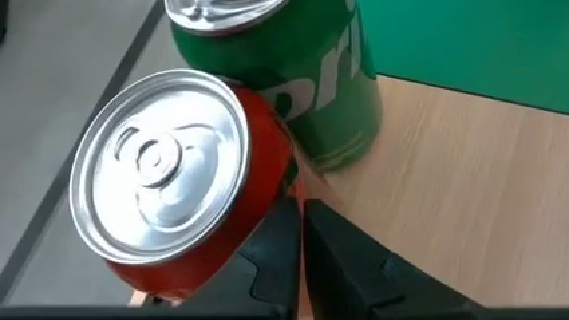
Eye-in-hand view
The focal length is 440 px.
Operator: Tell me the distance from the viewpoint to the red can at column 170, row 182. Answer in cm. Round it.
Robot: 10 cm
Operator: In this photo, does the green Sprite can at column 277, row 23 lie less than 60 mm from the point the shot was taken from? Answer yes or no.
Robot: no
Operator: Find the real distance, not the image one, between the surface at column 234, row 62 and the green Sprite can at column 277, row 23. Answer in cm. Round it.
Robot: 2 cm
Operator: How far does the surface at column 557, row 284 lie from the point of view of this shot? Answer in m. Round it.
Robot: 0.18 m
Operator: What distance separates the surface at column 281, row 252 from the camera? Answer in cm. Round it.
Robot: 8 cm
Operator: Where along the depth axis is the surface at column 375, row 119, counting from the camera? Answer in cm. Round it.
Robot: 21 cm
